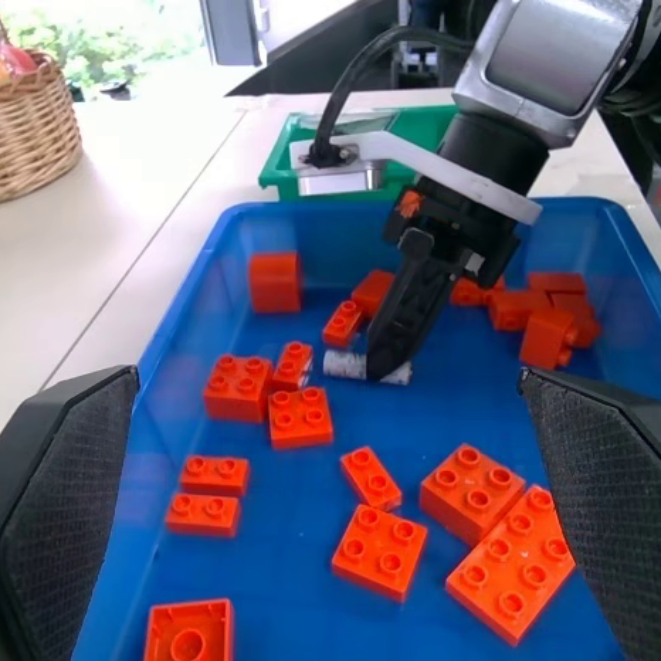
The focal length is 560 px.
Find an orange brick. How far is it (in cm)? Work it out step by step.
Pixel: (468, 492)
Edges: (444, 525), (493, 461)
Size in pixels = √((493 - 444)² + (525 - 461)²) = 81 px
Physical size ≈ 3.4 cm
Distance from the camera = focal length × physical size / size in pixels = 560 × 3.4 / 81 = 23.5 cm
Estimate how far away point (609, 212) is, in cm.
30.0
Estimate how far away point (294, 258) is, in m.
0.343
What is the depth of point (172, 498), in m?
0.251
